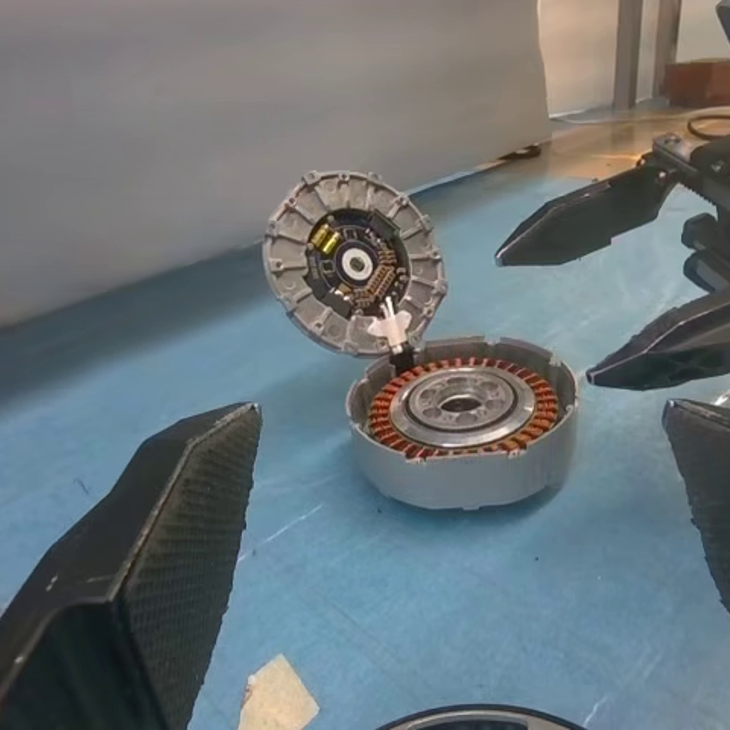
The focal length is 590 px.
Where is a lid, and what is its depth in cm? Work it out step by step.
Pixel: (353, 254)
Edges: (276, 213), (434, 316)
Size in the image = sqrt((434 - 276)**2 + (316 - 213)**2) = 189 px
True size ~ 8.6 cm
Distance from the camera = focal length * true size / size in the image = 590 * 8.6 / 189 = 26.8 cm
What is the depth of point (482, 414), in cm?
24.1
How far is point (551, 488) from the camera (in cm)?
24.1
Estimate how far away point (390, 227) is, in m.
0.278
